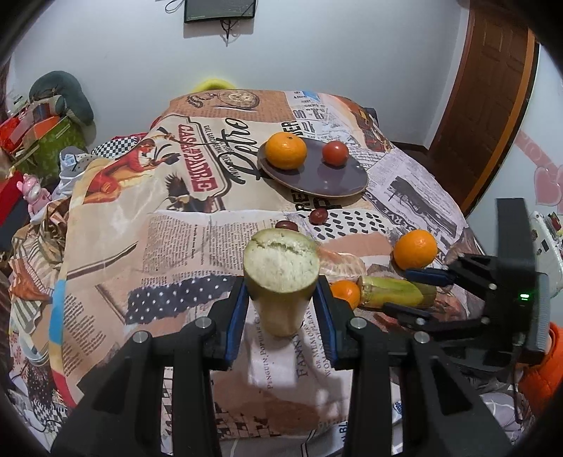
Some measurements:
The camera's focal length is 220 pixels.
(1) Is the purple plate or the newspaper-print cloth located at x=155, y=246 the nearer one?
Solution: newspaper-print cloth
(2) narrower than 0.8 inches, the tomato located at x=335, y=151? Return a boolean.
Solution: False
